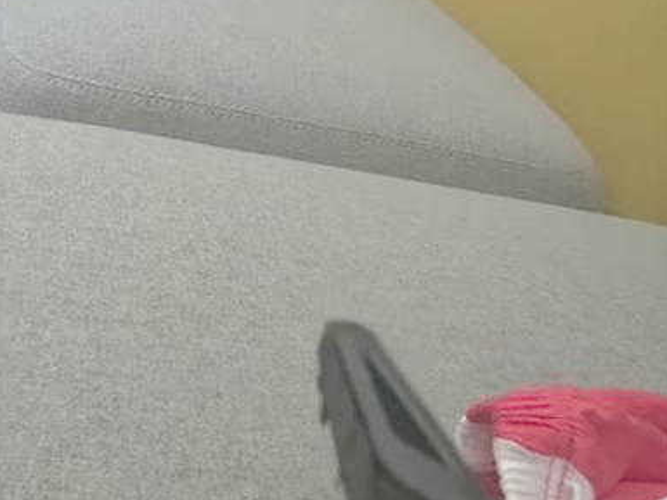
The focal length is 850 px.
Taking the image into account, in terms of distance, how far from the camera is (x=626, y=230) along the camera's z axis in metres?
0.54

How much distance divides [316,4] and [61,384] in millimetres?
655

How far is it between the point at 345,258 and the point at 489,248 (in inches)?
3.73

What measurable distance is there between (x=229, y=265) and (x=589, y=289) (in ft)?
0.60

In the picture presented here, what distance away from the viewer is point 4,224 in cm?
32.5

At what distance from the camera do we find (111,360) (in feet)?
0.90

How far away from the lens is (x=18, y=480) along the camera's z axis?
8.72 inches

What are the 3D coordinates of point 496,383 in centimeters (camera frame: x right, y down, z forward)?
(5.9, 5.0, 33.5)

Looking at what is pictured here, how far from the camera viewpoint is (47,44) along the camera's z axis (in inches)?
24.70

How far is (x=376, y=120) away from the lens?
699 millimetres

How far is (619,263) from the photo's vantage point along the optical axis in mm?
480

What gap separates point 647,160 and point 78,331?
25.76 inches

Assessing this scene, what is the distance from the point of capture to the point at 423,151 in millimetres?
710

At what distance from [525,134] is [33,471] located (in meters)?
0.62

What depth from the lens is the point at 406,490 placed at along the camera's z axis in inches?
3.18

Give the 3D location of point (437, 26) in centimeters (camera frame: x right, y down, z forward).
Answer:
(10.7, -24.0, 96.3)

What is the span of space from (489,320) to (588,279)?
0.09m

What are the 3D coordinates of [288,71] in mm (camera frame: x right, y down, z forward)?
(-38, -144, 698)
